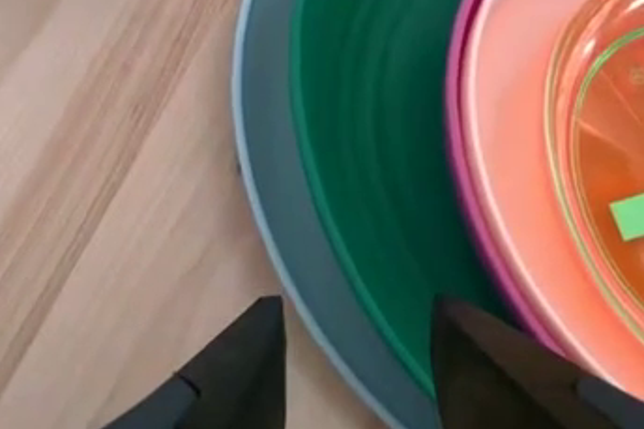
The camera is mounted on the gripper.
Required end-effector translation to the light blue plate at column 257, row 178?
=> Left: 2.1cm, up: 1.3cm, forward: 6.1cm
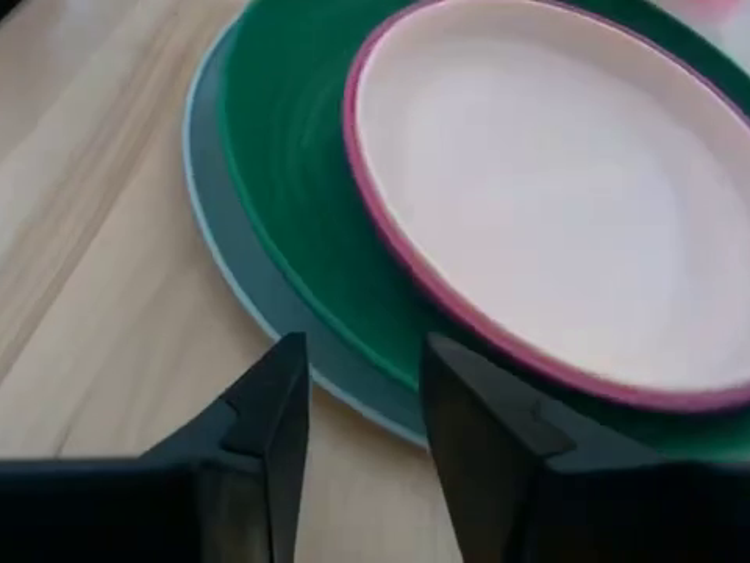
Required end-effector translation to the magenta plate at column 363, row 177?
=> Right: 0.6cm, up: 3.0cm, forward: 6.7cm
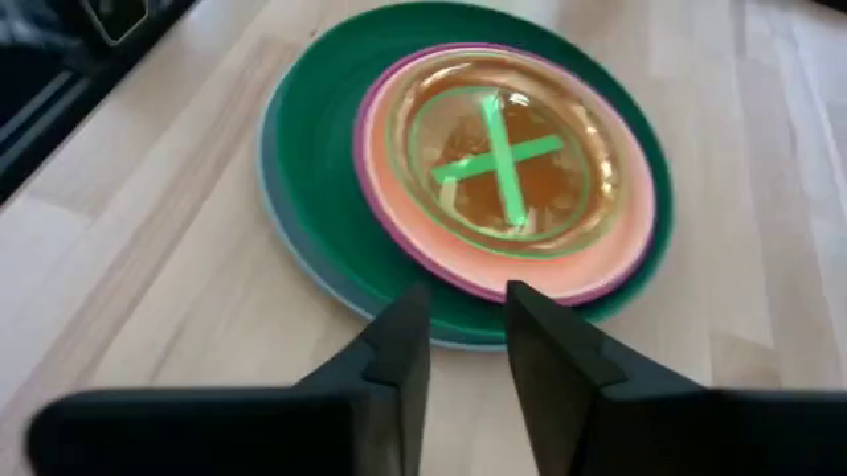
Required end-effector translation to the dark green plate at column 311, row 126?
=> Left: 7.7cm, up: 2.9cm, forward: 16.7cm
